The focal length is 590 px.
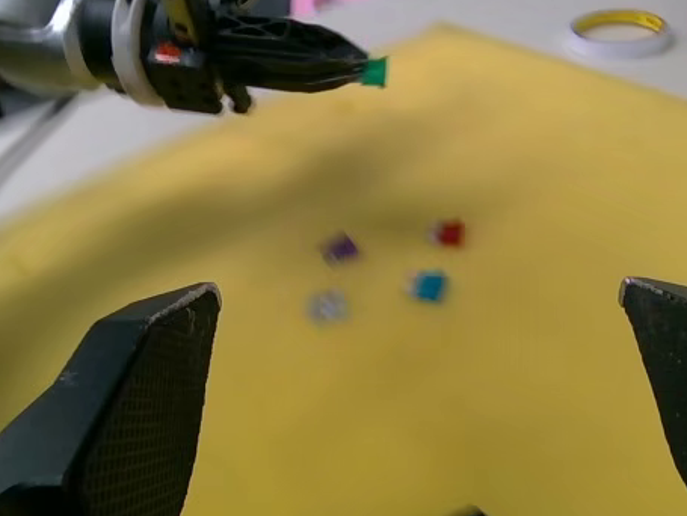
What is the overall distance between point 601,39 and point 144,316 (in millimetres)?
507

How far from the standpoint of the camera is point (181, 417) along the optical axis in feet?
0.273

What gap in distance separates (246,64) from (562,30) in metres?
0.342

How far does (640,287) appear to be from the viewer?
0.316 feet

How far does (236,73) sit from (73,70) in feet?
0.281

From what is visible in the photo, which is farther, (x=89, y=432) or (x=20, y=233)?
(x=20, y=233)

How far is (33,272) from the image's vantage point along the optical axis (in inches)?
13.70

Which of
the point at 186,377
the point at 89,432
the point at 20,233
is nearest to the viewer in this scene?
the point at 89,432

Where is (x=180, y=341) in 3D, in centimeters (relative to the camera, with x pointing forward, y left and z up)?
(8.4, 2.3, -1.2)

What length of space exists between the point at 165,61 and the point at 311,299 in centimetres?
13.4

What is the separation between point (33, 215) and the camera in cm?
40.0

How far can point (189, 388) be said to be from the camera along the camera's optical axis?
0.087 m

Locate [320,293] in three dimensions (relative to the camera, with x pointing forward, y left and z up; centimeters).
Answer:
(29.3, 1.1, -1.7)

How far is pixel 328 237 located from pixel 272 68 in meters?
0.094

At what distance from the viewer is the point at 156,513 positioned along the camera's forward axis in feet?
0.240

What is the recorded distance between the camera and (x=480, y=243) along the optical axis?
29.9 cm

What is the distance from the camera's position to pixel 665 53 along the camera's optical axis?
44.4cm

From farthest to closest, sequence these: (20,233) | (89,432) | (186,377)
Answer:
(20,233), (186,377), (89,432)

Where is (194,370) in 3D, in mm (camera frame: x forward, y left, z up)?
(91, 23, -17)

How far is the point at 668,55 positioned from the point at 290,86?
0.324 meters

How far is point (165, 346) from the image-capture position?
3.07 inches
